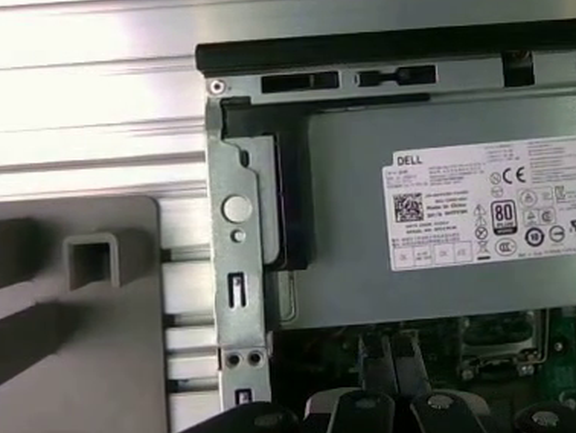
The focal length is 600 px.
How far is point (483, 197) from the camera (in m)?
0.218
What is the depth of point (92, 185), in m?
0.374
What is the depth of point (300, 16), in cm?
38.2
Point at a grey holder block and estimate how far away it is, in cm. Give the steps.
Position in the image: (96, 256)
Opposite edges: (65, 262), (147, 257)
Apparent size = √((147 - 65)² + (262 - 257)²) = 82 px
Physical size ≈ 4.7 cm
Depth = focal length · physical size / apparent size = 600 · 4.7 / 82 = 34.4 cm
